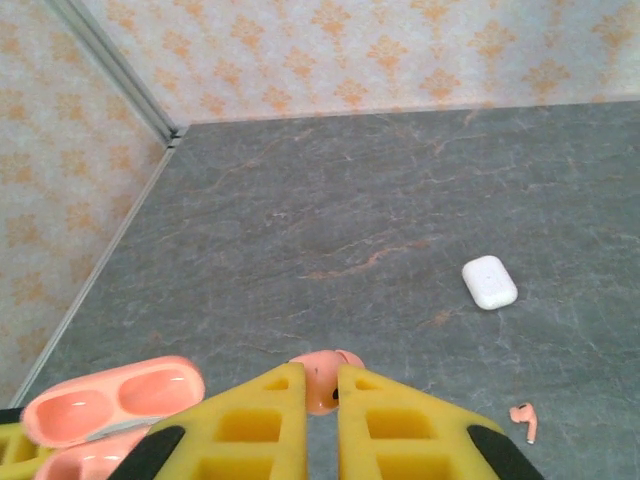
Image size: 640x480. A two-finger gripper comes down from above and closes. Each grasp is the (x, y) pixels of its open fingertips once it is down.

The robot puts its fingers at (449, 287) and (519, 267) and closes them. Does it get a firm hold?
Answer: Yes

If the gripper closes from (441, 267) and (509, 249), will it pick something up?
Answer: No

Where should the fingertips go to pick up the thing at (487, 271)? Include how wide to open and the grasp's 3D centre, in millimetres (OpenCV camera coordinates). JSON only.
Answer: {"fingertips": [[460, 295], [517, 276]], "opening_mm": 65, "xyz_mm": [182, 54, 430]}

